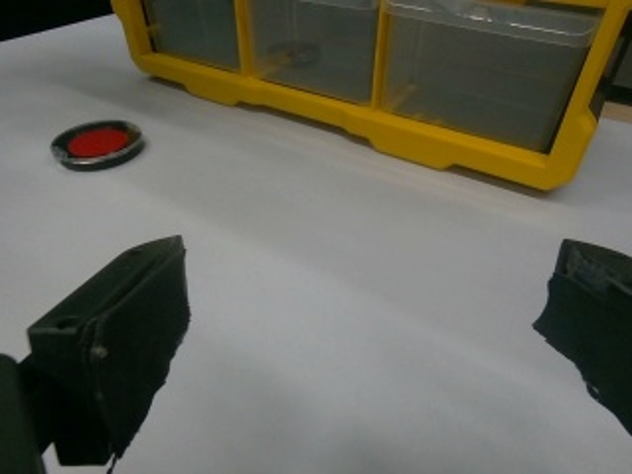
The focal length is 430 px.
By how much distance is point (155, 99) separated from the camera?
0.387 metres

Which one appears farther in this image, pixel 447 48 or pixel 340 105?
pixel 340 105

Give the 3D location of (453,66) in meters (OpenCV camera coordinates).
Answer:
(0.085, -0.106, 0.263)

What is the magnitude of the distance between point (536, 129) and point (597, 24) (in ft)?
0.209

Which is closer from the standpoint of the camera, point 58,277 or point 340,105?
point 58,277

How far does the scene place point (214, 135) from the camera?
335 mm

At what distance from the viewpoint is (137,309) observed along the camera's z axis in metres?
0.071

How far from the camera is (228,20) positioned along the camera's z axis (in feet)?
1.112

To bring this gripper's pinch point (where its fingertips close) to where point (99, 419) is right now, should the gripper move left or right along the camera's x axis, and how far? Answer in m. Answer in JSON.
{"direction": "left", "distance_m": 0.042}

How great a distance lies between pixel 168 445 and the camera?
15.6 cm

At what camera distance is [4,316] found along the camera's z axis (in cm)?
20.2

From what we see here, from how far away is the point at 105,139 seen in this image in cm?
31.4

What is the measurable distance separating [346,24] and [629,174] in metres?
0.217

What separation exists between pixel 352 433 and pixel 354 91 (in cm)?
23.5

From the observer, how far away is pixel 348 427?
0.161m

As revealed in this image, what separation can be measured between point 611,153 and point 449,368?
9.34 inches

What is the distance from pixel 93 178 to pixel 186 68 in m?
0.147

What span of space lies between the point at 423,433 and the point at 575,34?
0.204 metres

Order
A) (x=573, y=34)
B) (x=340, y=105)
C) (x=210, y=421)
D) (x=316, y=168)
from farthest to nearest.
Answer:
(x=340, y=105) → (x=316, y=168) → (x=573, y=34) → (x=210, y=421)

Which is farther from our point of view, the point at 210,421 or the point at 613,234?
the point at 613,234

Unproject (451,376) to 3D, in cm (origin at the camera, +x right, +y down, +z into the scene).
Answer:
(5.6, 5.7, 17.6)

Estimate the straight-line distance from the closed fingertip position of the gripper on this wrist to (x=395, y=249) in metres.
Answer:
0.125

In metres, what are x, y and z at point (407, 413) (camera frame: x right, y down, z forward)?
(0.035, 0.068, 0.164)

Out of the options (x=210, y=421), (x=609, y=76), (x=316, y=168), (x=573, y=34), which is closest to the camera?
(x=210, y=421)

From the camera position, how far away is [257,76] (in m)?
0.354

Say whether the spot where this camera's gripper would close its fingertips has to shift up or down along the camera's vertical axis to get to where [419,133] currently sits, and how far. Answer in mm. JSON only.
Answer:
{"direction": "up", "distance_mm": 76}

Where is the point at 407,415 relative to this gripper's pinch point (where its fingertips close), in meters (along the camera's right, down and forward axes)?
(0.025, 0.062, 0.051)
